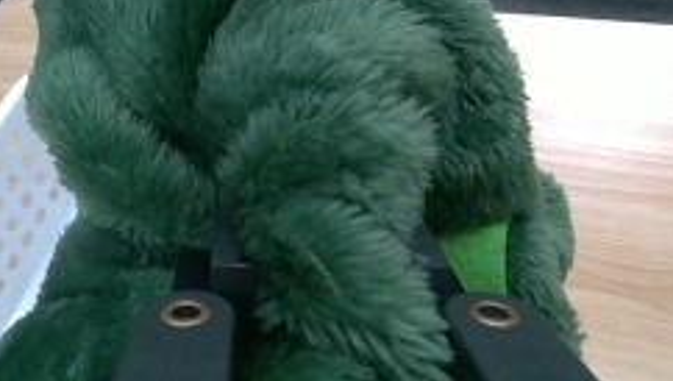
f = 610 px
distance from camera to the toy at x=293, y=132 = 8 centimeters.
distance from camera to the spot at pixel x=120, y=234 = 10 centimeters.
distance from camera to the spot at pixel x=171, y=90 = 9 centimeters.
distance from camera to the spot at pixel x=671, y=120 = 36 centimeters.
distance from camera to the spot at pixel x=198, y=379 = 6 centimeters.
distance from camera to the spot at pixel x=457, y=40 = 9 centimeters.
